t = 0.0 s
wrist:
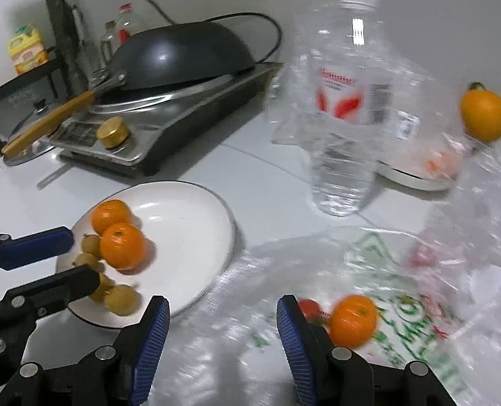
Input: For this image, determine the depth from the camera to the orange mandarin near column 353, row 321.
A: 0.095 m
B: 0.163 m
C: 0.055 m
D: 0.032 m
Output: B
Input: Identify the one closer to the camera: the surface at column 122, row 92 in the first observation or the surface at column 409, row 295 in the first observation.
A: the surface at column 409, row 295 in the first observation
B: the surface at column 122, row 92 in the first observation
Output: A
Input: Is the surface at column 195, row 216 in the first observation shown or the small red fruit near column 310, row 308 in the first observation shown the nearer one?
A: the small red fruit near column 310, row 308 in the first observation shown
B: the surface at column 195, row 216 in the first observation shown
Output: A
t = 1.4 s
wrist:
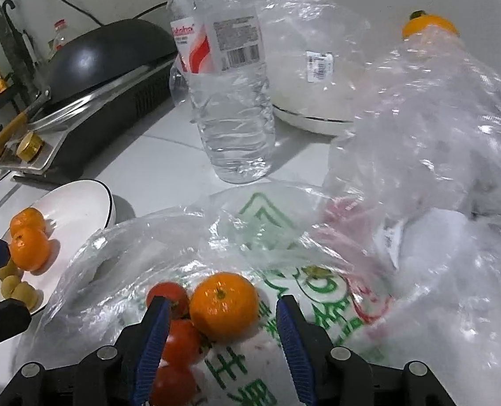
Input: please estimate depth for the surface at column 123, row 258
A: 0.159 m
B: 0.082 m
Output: A
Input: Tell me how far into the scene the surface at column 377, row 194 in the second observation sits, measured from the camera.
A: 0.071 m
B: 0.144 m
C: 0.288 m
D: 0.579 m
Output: B
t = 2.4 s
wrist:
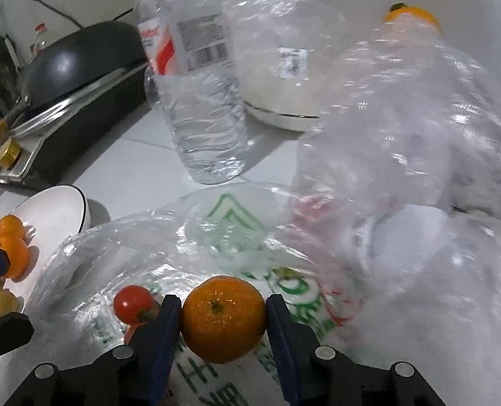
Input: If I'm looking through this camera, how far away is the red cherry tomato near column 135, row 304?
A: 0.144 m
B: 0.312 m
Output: A
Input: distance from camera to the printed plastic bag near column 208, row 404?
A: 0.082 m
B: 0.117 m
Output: B
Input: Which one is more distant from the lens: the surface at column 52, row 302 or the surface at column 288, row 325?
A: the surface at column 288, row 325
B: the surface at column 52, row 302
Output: B
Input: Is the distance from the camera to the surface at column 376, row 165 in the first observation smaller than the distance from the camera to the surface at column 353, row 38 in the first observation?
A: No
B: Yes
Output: A
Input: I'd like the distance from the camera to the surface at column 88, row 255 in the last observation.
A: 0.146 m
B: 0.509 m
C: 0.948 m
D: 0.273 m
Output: A
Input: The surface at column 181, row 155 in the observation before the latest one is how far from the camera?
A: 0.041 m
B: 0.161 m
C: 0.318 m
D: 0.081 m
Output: C
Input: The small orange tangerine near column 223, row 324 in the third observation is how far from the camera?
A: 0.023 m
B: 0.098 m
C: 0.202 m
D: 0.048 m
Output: B
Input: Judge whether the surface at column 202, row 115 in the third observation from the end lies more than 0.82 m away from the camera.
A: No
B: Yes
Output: A
